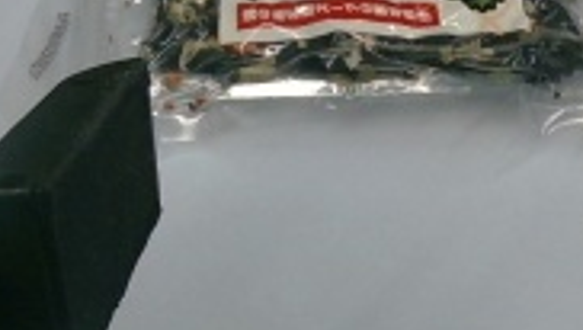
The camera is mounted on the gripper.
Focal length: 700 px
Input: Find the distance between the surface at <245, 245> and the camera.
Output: 9.1 in
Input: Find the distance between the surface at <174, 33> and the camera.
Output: 10.4 in
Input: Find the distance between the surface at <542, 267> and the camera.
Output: 8.9 in
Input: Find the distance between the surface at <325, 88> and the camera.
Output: 9.8 in
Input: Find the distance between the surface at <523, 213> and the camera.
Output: 9.3 in
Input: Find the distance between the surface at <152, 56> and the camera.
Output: 10.1 in
